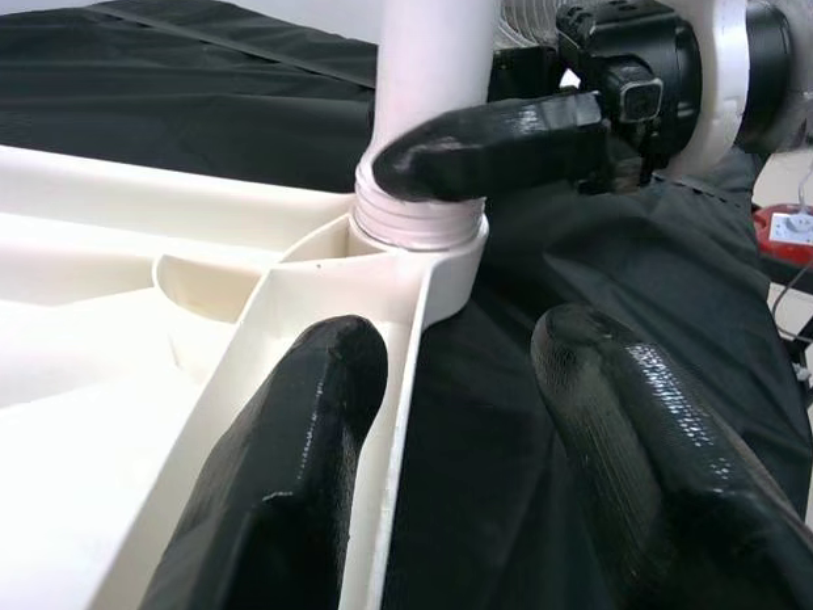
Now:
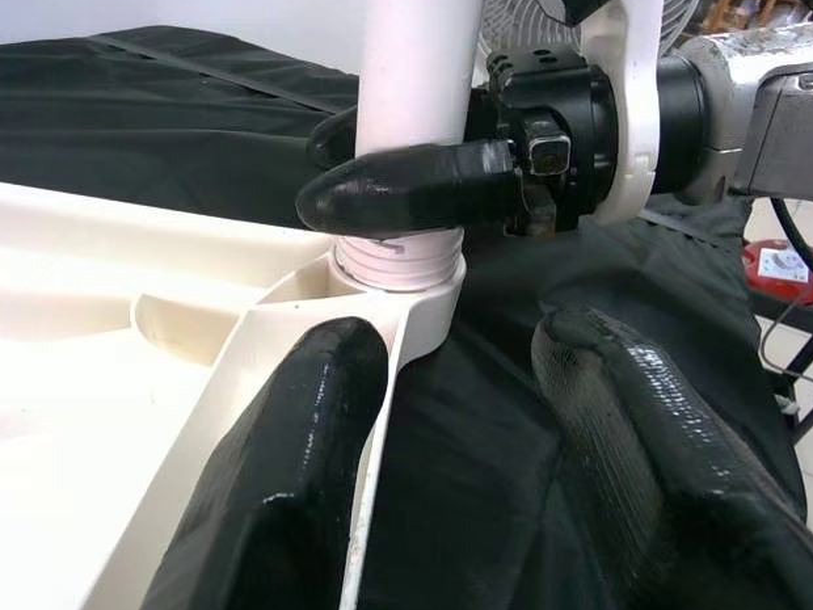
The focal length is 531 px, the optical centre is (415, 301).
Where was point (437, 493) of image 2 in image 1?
[463, 451]
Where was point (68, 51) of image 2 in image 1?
[64, 20]
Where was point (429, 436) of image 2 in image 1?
[452, 394]
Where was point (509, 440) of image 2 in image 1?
[533, 397]
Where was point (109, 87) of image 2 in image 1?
[108, 56]
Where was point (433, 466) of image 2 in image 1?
[458, 424]
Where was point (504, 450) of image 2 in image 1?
[529, 407]
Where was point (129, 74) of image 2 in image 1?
[127, 42]
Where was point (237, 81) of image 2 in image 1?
[238, 48]
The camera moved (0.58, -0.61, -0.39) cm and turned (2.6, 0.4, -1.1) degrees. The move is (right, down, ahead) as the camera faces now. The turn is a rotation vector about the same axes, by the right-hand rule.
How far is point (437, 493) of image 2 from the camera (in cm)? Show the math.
Match in image 1: (463, 451)
Lens distortion: small
With the camera's turn undone = (463, 451) rotated by (-2.6, -0.4, 1.1) degrees = (457, 478)
Shift in x = 457 - 437 = 20 px
Pixels from centre = 457 - 415 = 42 px
Depth = (focal length * move right - pixels from centre * move ahead) / shift = (531 * 0.58 - 42 * (-0.39)) / 20 = (307.98 - (-16.38)) / 20 = 324.36 / 20 = 16.2 cm
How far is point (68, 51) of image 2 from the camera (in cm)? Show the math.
Match in image 1: (64, 20)
Lens distortion: small
With the camera's turn undone = (64, 20) rotated by (-2.6, -0.4, 1.1) degrees = (72, 42)
Shift in y = 42 - 51 = -9 px, too small to triangulate
Depth ≈ 46.9 cm
